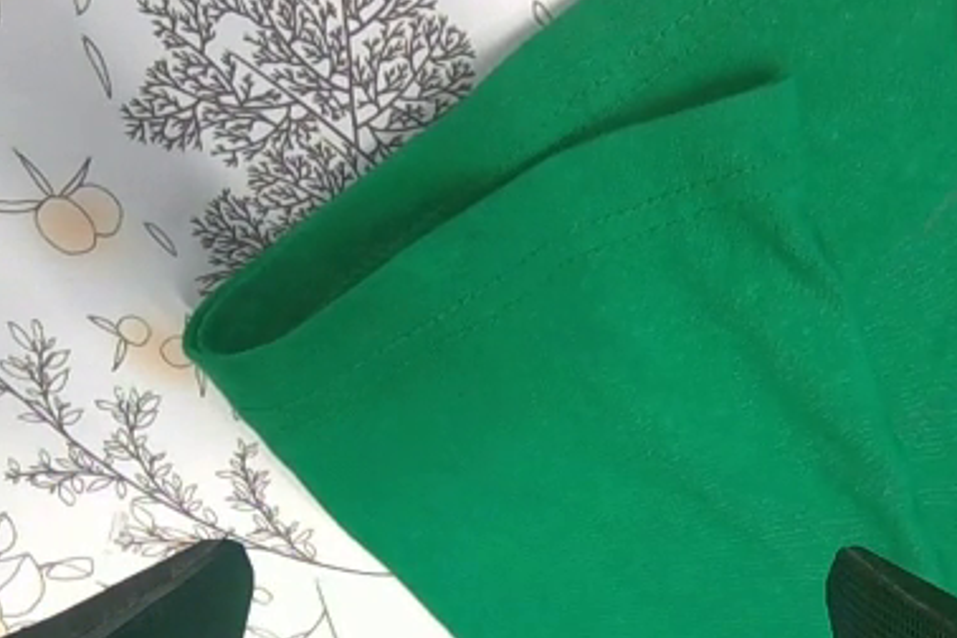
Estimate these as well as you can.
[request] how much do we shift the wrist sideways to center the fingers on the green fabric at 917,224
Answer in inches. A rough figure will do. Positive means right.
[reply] 3
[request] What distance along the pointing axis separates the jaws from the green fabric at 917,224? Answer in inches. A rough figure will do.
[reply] 4
